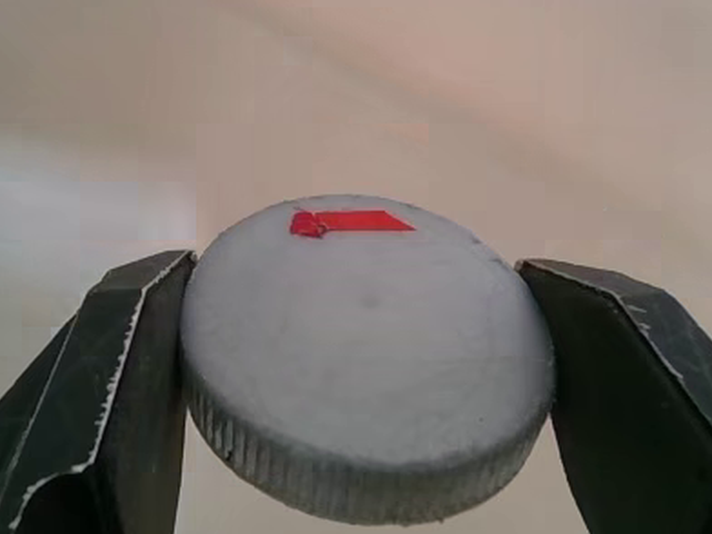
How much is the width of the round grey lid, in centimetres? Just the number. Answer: 4
